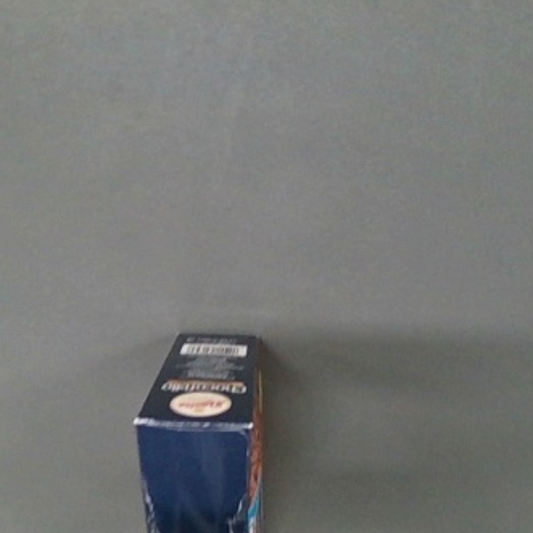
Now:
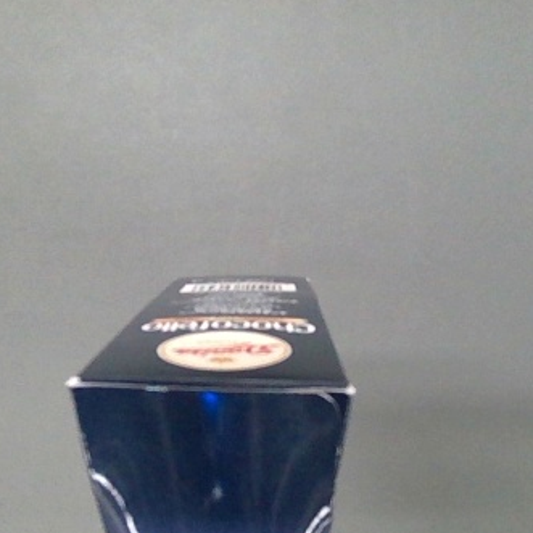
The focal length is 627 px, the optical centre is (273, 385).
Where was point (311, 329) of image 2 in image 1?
moved
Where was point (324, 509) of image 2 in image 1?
moved
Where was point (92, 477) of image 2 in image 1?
moved
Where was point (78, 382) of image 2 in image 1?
moved
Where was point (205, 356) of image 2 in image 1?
moved
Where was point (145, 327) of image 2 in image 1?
moved
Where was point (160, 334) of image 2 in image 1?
moved
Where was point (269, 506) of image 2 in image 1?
moved
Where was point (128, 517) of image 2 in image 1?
moved
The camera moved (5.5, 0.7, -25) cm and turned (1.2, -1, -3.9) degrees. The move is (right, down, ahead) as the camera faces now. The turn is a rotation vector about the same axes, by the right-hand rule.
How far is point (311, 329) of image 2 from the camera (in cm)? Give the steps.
Match in image 1: it moved, so can't triangulate
Depth ~ 11.7 cm
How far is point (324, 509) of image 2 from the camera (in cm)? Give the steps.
Match in image 1: it moved, so can't triangulate
Depth ~ 9.8 cm
